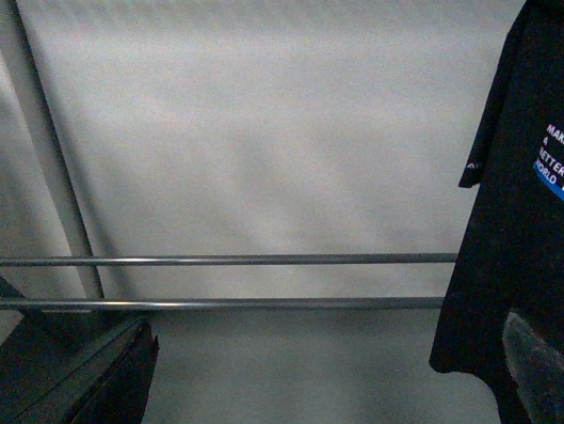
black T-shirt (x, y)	column 550, row 245
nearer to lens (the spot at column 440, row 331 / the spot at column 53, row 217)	spot at column 440, row 331
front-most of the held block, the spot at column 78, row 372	held block not found
